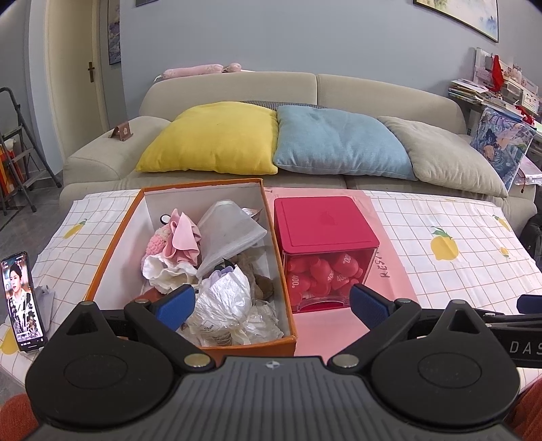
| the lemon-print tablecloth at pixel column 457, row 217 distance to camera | 0.533 meters |
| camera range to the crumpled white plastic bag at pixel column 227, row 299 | 0.218 meters |
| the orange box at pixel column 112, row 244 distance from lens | 0.272 meters |
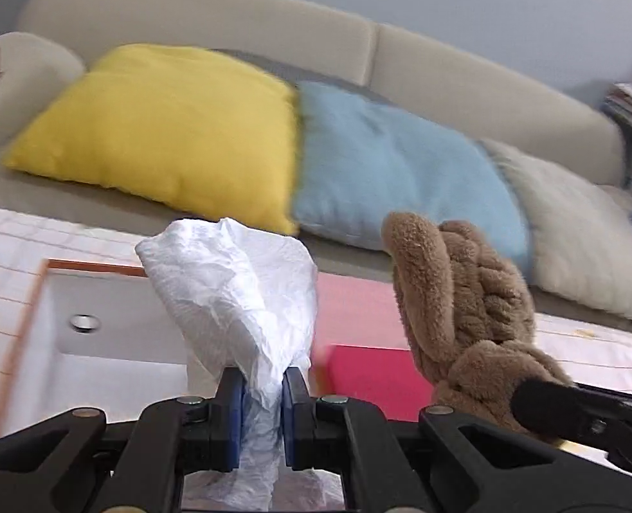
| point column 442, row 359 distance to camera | 0.189 meters |
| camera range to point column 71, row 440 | 0.075 meters |
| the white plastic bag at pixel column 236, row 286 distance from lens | 0.144 meters |
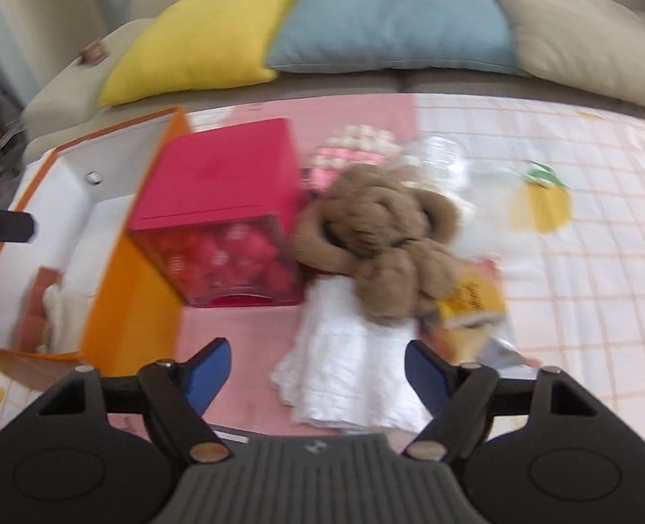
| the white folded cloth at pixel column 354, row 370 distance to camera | 0.244 meters |
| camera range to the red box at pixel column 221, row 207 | 0.243 meters |
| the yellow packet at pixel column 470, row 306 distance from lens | 0.253 meters |
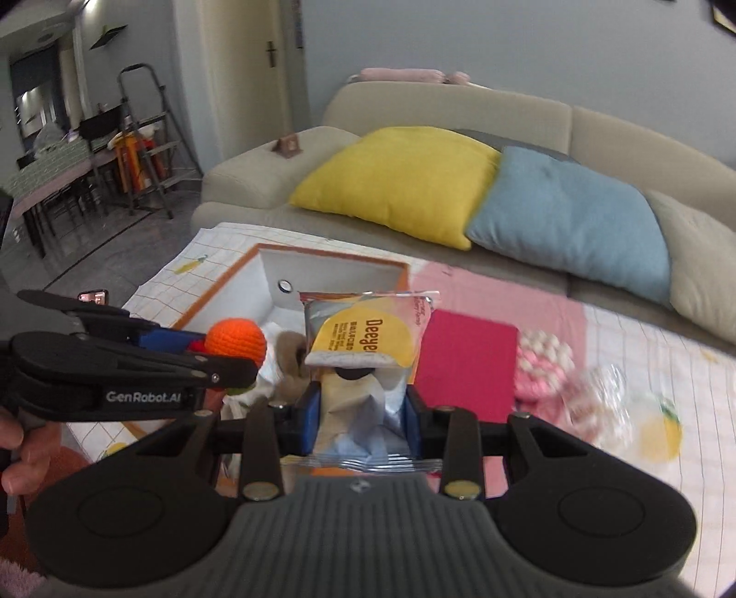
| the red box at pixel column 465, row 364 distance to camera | 0.272 meters |
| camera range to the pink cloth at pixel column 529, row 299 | 0.505 meters |
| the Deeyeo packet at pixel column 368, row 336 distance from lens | 0.148 meters |
